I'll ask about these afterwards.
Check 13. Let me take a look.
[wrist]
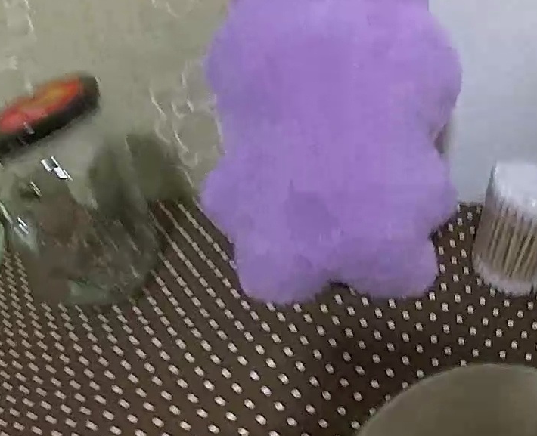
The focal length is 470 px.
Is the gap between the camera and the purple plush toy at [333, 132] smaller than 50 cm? yes
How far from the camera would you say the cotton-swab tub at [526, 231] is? 23.2 cm from the camera.
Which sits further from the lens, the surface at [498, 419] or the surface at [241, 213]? The surface at [241, 213] is further.
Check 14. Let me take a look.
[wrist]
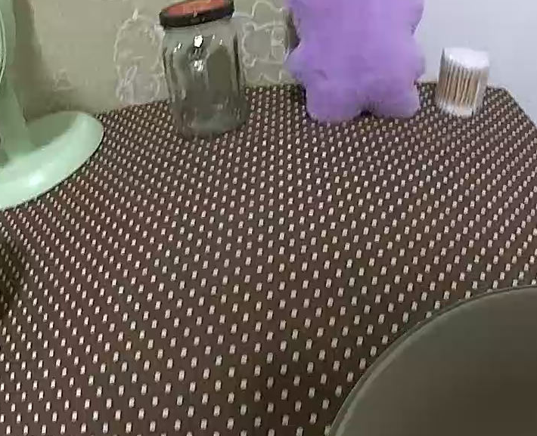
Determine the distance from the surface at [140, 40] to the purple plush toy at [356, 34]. Close to 25.9 cm.
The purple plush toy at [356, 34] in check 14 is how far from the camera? Approximately 43.4 cm.
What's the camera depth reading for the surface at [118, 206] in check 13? Maybe 27.0 cm.
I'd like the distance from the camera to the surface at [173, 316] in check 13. 28.4 cm, roughly.
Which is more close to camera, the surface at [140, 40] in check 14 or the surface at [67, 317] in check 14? That would be the surface at [67, 317] in check 14.
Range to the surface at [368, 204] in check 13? It's about 22.9 cm away.
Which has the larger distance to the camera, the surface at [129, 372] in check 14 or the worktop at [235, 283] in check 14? The worktop at [235, 283] in check 14 sits farther back.
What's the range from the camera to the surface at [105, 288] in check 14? Looks like 34.3 cm.
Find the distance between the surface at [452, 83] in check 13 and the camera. It's about 23.0 cm away.
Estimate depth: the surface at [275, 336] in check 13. About 26.1 cm from the camera.
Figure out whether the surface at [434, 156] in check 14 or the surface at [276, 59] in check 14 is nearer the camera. Pretty sure it's the surface at [434, 156] in check 14.
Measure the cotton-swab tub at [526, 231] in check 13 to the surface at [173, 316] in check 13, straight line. The distance is about 21.5 cm.
